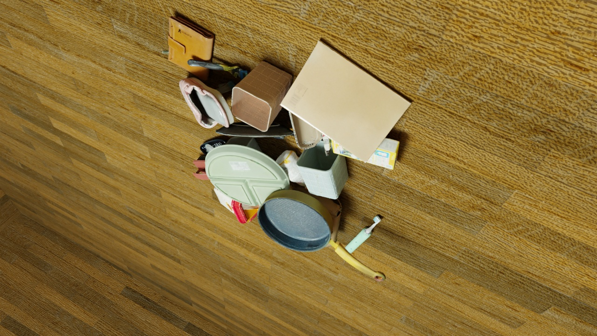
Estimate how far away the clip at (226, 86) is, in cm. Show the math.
Endpoints: (217, 90), (235, 83)
Physical size ≈ 4.7 cm
Size in the image = sqrt((235 - 217)^2 + (90 - 83)^2) = 19 px
Focal length ≈ 430 px
Distance from the camera = focal length * physical size / size in the image = 430 * 4.7 / 19 = 106.4 cm
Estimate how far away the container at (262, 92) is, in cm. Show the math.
Endpoints: (273, 65), (244, 122)
Physical size ≈ 13.5 cm
Size in the image = sqrt((273 - 244)^2 + (122 - 65)^2) = 64 px
Distance from the camera = focal length * physical size / size in the image = 430 * 13.5 / 64 = 90.7 cm
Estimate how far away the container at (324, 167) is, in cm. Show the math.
Endpoints: (321, 141), (321, 196)
Physical size ≈ 13.1 cm
Size in the image = 196 - 141 = 55 px
Distance from the camera = focal length * physical size / size in the image = 430 * 13.1 / 55 = 102.4 cm
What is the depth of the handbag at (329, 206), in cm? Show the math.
Endpoints: (294, 184), (337, 239)
Physical size ≈ 19.2 cm
Size in the image = sqrt((337 - 294)^2 + (239 - 184)^2) = 70 px
Distance from the camera = focal length * physical size / size in the image = 430 * 19.2 / 70 = 117.9 cm
